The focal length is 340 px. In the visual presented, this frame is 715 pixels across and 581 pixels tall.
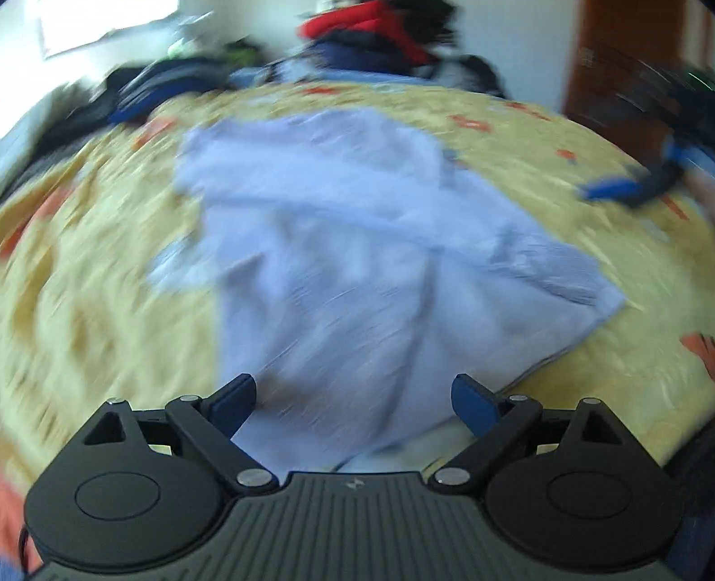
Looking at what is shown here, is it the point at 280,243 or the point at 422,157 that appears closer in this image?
the point at 280,243

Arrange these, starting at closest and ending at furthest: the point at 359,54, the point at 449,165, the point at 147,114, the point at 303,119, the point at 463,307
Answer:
1. the point at 463,307
2. the point at 449,165
3. the point at 303,119
4. the point at 147,114
5. the point at 359,54

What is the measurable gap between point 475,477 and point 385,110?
60.1 centimetres

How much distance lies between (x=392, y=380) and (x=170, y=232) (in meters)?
0.206

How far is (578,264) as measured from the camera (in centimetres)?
24.2

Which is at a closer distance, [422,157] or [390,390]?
[390,390]

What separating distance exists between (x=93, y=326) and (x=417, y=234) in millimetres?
236

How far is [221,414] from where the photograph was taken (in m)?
0.096

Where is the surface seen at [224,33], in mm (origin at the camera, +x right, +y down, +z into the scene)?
(-1112, -2182, 2066)

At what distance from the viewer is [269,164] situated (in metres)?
0.329

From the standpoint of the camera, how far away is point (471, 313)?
0.632 feet

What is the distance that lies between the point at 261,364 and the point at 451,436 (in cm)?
9.8

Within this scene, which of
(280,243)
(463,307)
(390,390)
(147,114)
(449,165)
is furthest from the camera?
(147,114)

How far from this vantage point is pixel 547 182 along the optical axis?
0.365 metres

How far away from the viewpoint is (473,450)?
0.067 meters

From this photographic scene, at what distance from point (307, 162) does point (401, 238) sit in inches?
6.25

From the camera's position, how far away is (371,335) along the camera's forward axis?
0.573 feet

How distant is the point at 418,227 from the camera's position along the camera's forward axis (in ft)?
0.840

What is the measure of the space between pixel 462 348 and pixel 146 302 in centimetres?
19.3

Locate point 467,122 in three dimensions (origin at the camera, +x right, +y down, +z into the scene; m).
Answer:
(0.198, -0.302, 0.530)

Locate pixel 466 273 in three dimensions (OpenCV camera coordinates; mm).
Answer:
(73, -12, 220)

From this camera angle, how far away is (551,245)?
257 mm

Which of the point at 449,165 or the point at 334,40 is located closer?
the point at 449,165
